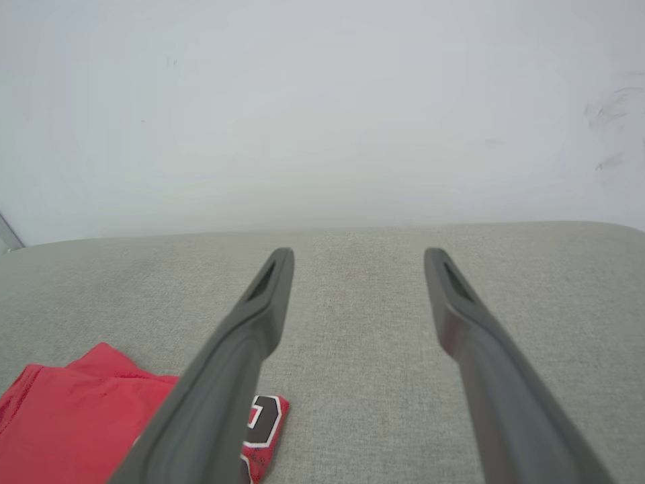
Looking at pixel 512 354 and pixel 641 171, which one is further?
pixel 641 171

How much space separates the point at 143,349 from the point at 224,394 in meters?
0.319

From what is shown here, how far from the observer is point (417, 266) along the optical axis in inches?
14.70

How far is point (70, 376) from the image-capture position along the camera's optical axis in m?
0.275

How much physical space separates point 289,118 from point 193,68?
188mm

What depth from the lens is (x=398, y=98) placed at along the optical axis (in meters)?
0.537

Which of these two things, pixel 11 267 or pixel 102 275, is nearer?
pixel 102 275

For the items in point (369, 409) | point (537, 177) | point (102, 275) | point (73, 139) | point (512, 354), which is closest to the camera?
point (512, 354)

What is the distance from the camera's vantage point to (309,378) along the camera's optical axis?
27.0cm

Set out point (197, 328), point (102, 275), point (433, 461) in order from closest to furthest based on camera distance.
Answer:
point (433, 461), point (197, 328), point (102, 275)

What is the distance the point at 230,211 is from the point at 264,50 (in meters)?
0.329

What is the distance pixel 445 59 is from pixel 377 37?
0.112 metres

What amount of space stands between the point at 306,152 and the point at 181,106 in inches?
9.84

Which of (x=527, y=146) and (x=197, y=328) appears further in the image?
(x=527, y=146)

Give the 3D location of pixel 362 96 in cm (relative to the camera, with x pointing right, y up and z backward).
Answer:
(6.8, 24.7, -55.0)

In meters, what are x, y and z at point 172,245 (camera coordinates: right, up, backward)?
(-0.236, -0.005, -0.542)

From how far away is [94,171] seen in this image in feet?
2.518

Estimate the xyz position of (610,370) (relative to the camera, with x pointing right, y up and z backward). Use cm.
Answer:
(22.3, -10.0, -22.9)

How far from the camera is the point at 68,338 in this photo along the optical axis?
0.367 metres

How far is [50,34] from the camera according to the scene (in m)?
0.620

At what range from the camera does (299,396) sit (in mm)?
258

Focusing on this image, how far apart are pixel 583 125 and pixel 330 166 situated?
43.7 cm

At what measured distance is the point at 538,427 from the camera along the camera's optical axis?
5.2 cm
